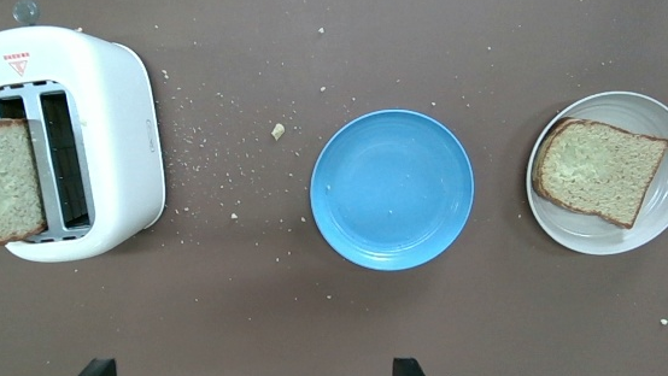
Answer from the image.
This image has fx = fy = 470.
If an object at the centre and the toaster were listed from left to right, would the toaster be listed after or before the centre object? before
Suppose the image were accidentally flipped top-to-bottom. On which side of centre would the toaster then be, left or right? left
